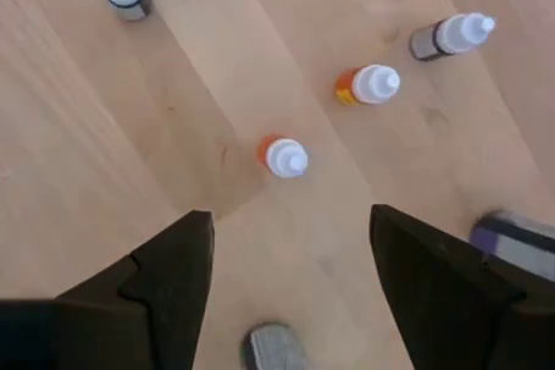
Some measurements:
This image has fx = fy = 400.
the small bottle near (450, 38) physical width (m)	0.016
